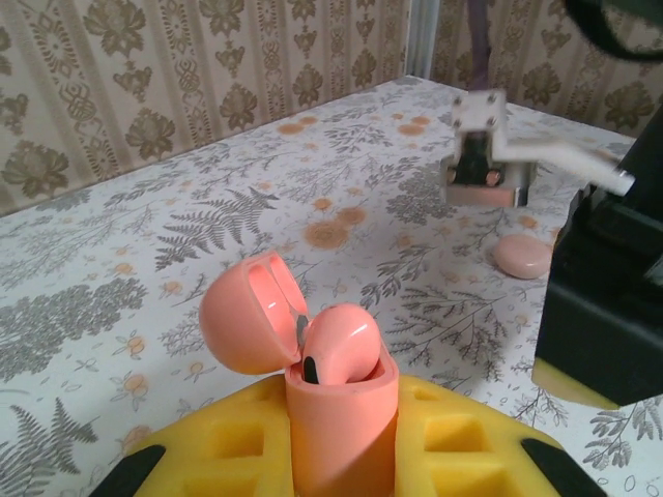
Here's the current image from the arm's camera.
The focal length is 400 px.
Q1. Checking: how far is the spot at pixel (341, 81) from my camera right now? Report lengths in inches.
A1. Looks like 29.5 inches.

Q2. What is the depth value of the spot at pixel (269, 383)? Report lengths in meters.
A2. Maybe 0.082 meters.

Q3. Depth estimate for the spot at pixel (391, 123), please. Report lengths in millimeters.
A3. It's 625 millimeters away.

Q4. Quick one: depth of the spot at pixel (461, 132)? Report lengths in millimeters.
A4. The depth is 175 millimeters.

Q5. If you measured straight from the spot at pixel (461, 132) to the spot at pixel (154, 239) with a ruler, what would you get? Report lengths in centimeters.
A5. It comes to 33.4 centimeters.

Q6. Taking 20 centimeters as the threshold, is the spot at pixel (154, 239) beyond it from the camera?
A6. Yes

